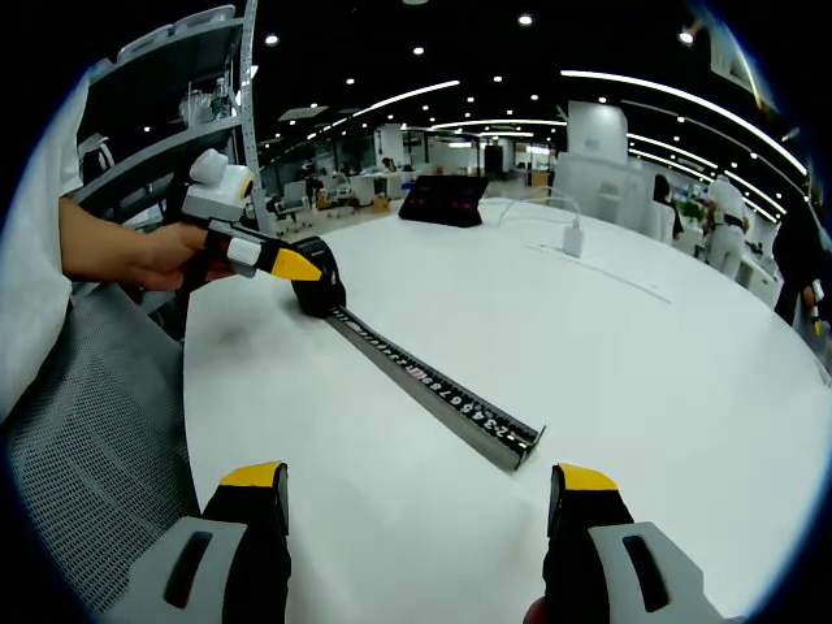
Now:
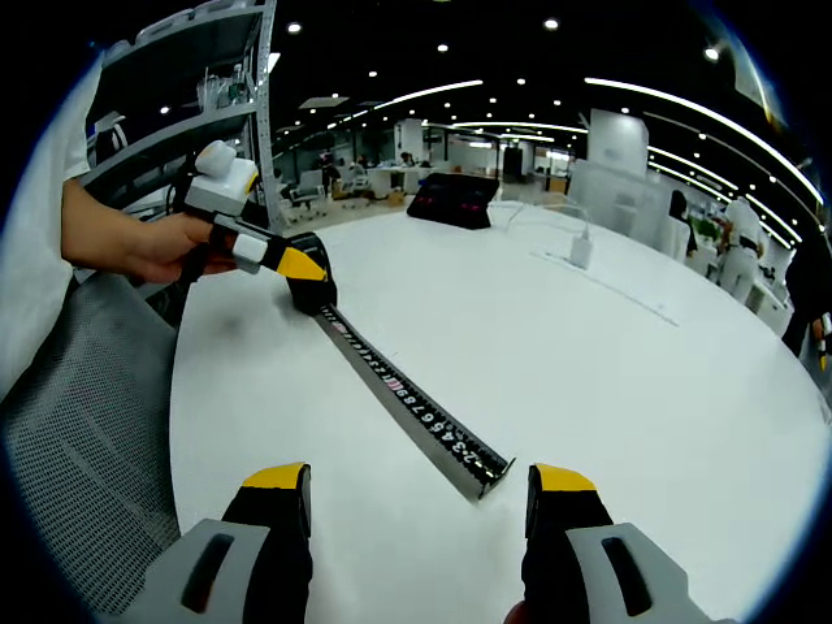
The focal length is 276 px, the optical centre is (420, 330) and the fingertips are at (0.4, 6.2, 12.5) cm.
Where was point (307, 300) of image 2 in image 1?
[314, 303]
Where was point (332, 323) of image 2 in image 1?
[345, 323]
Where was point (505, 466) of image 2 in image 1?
[536, 436]
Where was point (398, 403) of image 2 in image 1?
[425, 392]
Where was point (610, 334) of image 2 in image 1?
[610, 315]
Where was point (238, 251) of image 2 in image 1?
[233, 255]
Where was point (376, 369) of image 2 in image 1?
[398, 362]
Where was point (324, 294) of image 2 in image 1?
[332, 296]
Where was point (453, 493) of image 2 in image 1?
[482, 475]
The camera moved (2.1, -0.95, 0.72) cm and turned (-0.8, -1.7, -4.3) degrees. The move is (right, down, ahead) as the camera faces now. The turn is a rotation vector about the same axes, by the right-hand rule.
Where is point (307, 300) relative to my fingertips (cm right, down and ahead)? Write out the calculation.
Match in image 1: (314, 303)
Lens distortion: too large to triangulate
Depth ≈ 29.7 cm
Right of the camera ≈ -12.9 cm
Down from the camera ≈ -3.4 cm
From the fingertips = (right, down, depth) - fingertips = (-12.9, -3.4, 29.7) - (0.4, 6.2, 12.5) = (-13.3, -9.6, 17.2) cm
Would closing now pinch that exact spot? no
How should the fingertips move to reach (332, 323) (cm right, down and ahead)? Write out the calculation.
Match in image 1: (345, 323)
Lens distortion: small
With the camera's turn undone = (345, 323) rotated by (0.8, 1.7, 4.3) degrees = (355, 314)
Shift in x = 355 - 332 = 23 px
Pixels from centre = 355 - 420 = -65 px
Depth = (focal length · move right - pixels from centre · move ahead) / shift = (276 · 2.1 - (-65) · 0.72) / 23 = (579.6 - (-46.8)) / 23 = 626.4 / 23 = 27.2 cm
Right of the camera ≈ -9.0 cm
Down from the camera ≈ -0.7 cm
From the fingertips = (right, down, depth) - fingertips = (-9.0, -0.7, 27.2) - (0.4, 6.2, 12.5) = (-9.4, -6.9, 14.7) cm
Would closing now pinch that exact spot? no
